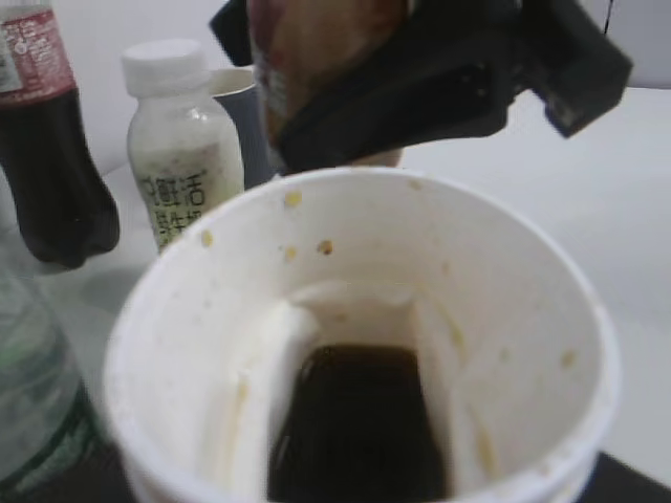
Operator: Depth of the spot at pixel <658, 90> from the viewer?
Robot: 559 mm.
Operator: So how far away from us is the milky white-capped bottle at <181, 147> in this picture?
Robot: 248 mm.
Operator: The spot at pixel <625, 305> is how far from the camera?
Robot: 282 mm.
